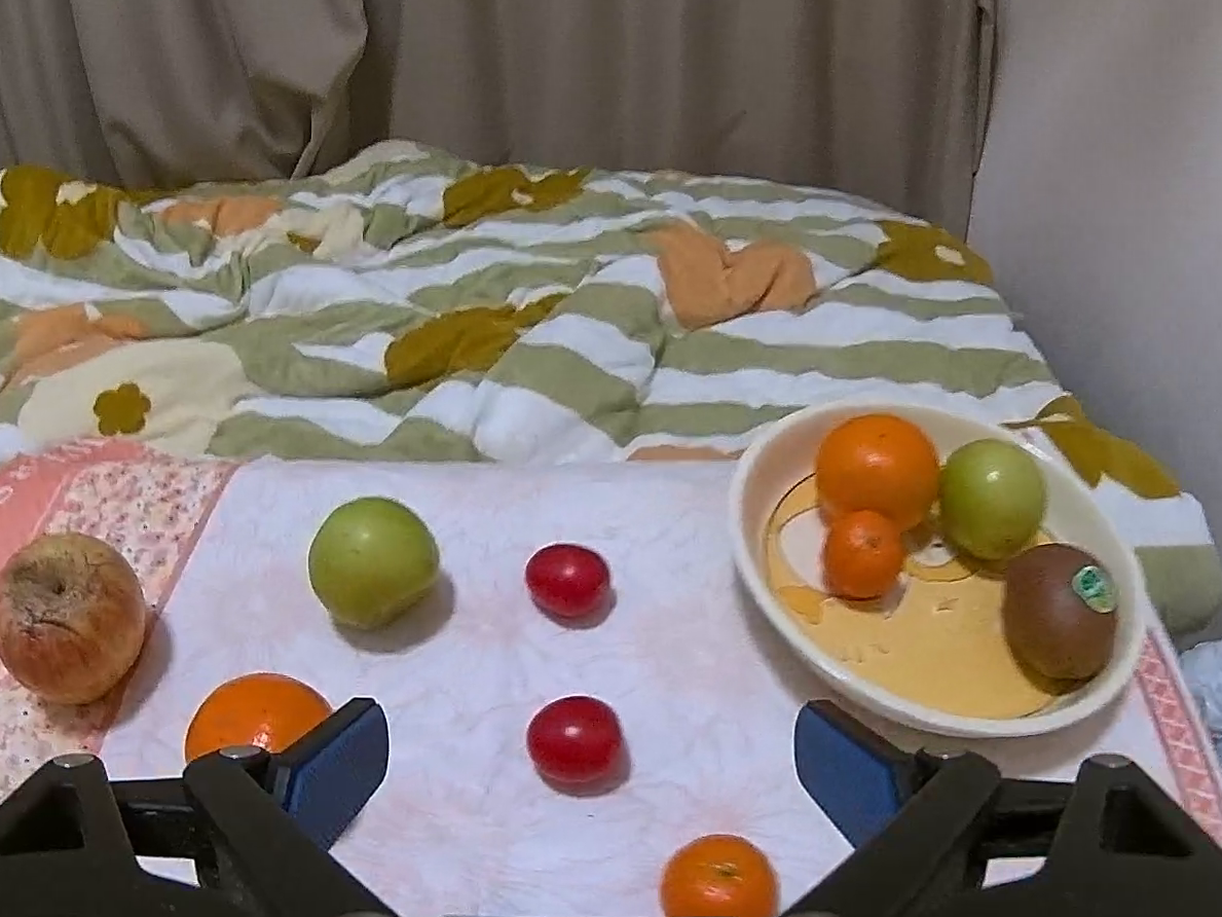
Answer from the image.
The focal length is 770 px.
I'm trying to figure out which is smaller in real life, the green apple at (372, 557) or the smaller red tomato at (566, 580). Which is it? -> The smaller red tomato
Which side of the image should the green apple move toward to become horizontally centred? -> Right
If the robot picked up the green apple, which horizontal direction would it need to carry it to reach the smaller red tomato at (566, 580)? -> Right
